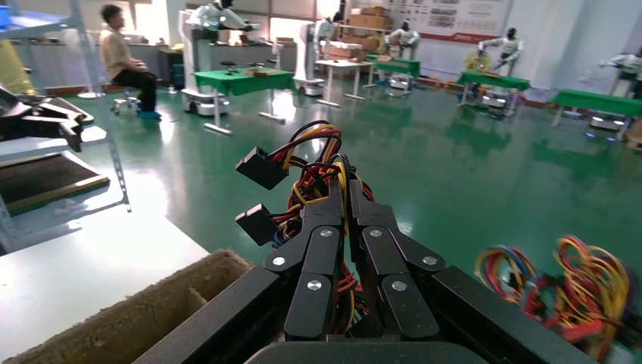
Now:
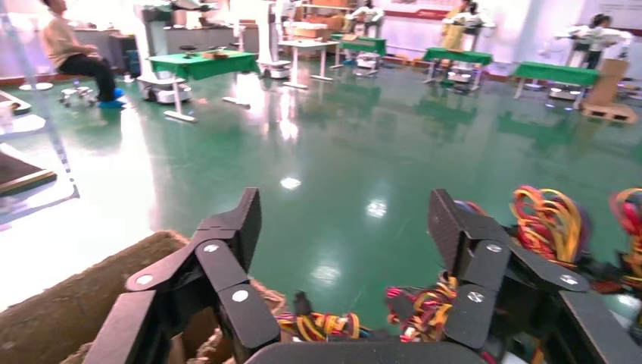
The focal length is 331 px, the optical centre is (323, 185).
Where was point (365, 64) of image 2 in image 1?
[398, 84]
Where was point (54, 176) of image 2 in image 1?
[108, 182]
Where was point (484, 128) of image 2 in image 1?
[519, 155]
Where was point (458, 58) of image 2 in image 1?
[493, 82]
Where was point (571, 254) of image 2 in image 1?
[618, 311]
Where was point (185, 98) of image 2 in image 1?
[223, 111]
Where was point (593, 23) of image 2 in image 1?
[640, 52]
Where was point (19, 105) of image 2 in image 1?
[85, 117]
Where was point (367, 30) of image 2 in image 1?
[402, 52]
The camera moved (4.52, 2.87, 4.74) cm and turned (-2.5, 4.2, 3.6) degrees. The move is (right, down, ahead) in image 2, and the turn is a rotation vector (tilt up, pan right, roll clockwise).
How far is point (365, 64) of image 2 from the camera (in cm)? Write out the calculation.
In image 1: (398, 84)
Lens distortion: small
With the camera's turn undone = (398, 84) rotated by (2.5, -4.2, -3.6) degrees = (367, 66)
Disparity in x = 367 − 365 = 2 px, too small to triangulate
Depth by eye ≈ 768.4 cm
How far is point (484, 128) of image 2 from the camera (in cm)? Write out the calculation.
In image 1: (519, 155)
Lens distortion: small
With the camera's turn undone = (519, 155) rotated by (2.5, -4.2, -3.6) degrees = (486, 131)
Disparity in y = 131 − 128 = 3 px, too small to triangulate
Depth by eye ≈ 436.3 cm
